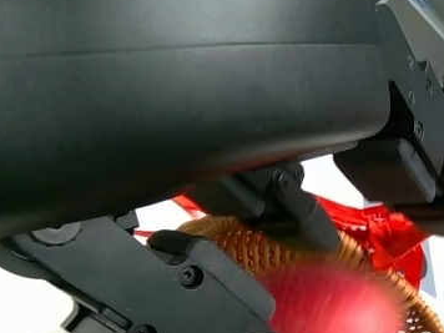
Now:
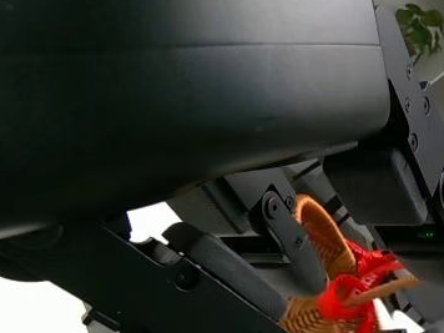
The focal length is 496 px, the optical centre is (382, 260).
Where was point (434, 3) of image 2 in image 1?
out of view
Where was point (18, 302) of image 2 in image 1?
out of view
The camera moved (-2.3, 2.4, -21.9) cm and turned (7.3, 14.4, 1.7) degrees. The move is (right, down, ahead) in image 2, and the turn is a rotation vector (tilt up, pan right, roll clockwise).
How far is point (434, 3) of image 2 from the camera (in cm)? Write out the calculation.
Same point in image 1: out of view, so can't triangulate
Depth by eye ≈ 354.3 cm
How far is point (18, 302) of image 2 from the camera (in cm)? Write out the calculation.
Same point in image 1: out of view, so can't triangulate
Depth by eye ≈ 27.4 cm
